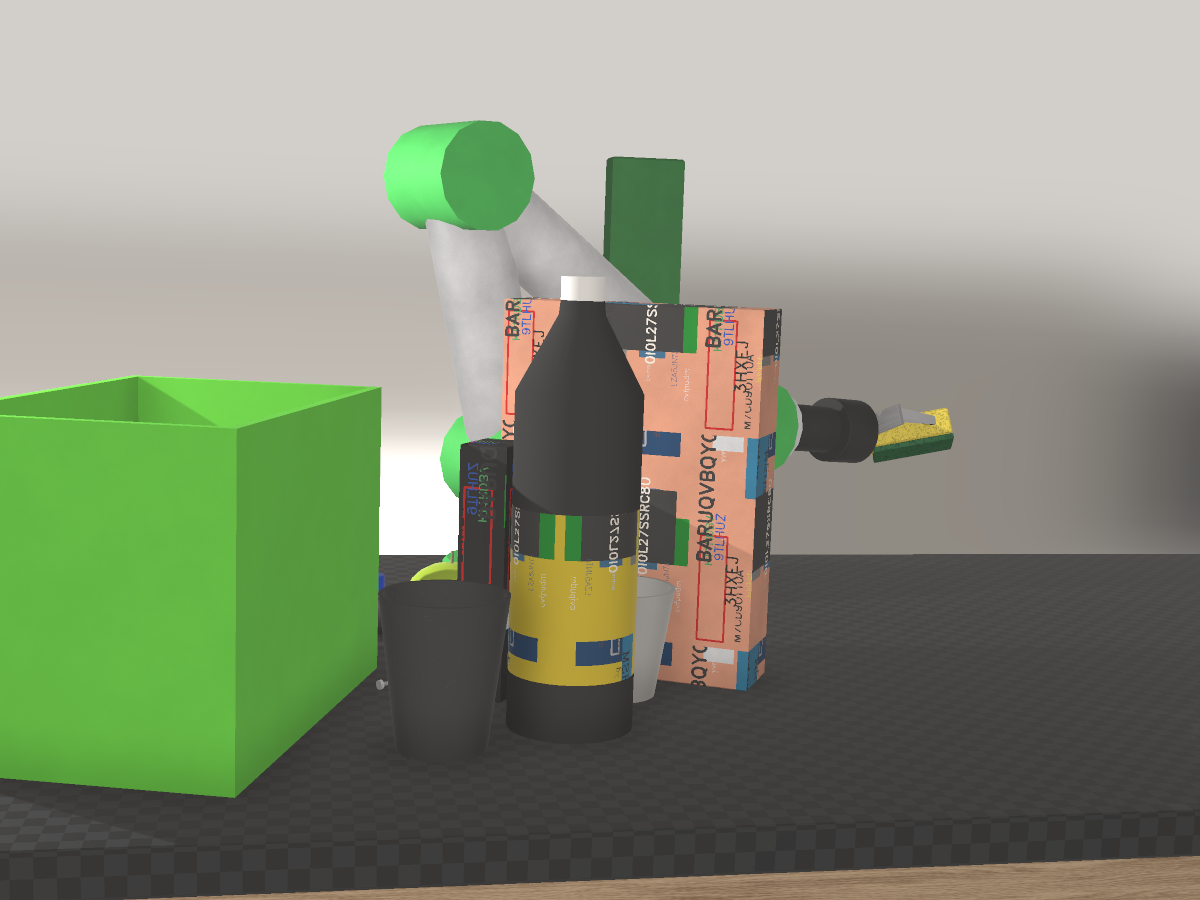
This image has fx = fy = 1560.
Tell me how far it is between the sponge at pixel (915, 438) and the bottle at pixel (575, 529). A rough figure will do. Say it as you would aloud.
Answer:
Thirty-three inches.
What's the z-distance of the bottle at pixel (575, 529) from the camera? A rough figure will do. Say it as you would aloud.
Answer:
Forty inches.
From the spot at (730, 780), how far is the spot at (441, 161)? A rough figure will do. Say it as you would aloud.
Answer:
Twenty-four inches.
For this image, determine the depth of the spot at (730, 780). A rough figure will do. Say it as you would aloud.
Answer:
Thirty-nine inches.
